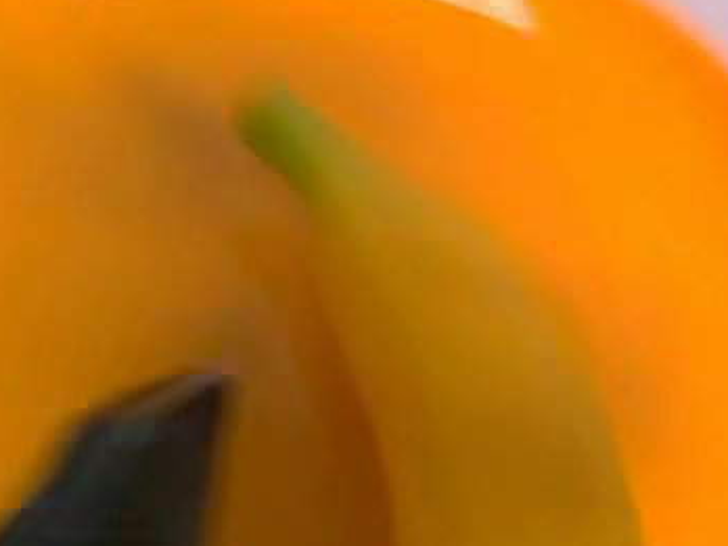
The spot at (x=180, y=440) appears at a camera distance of 8 cm.
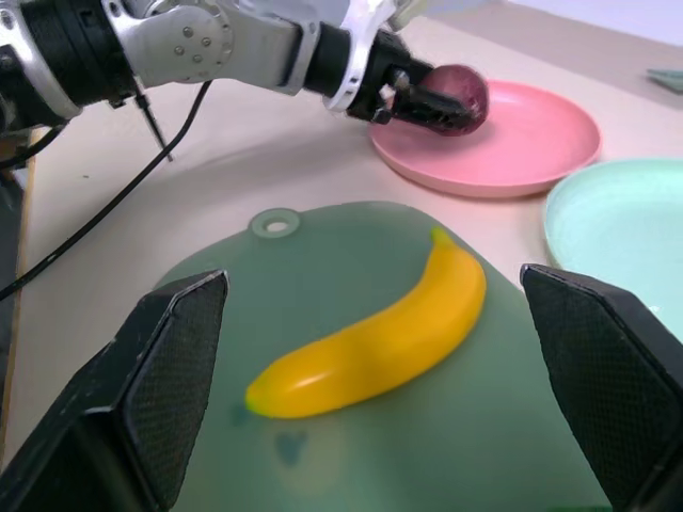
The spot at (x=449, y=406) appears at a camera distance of 19 cm.
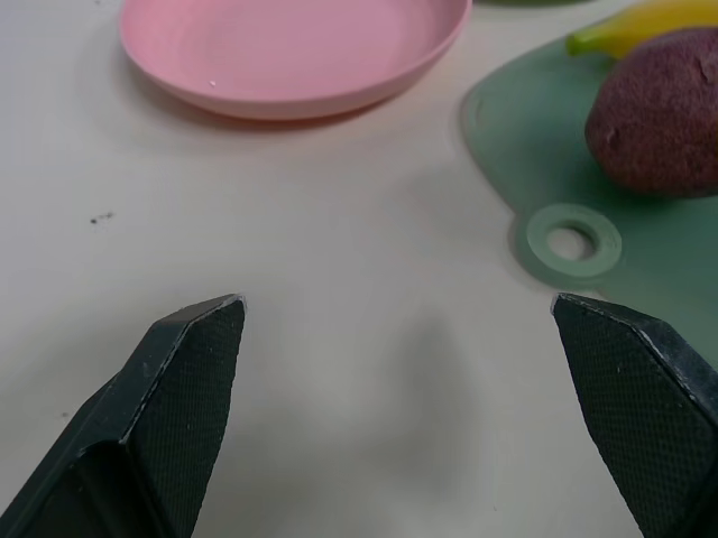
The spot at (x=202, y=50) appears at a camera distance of 25 cm.
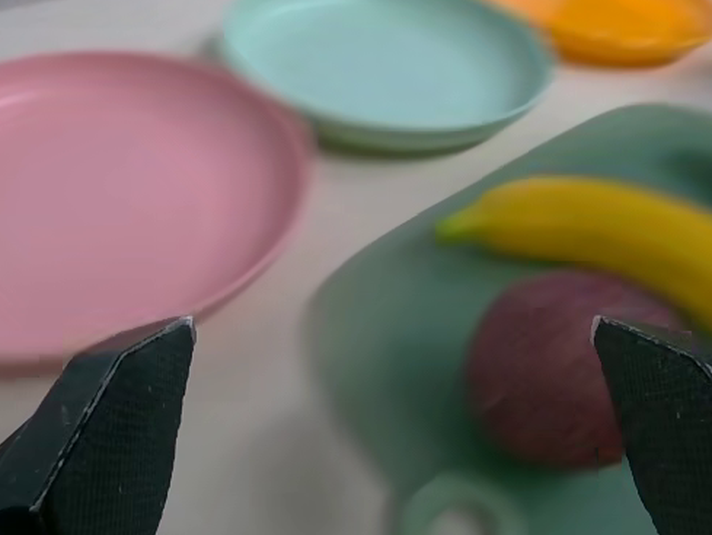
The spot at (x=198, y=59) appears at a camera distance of 35 cm.
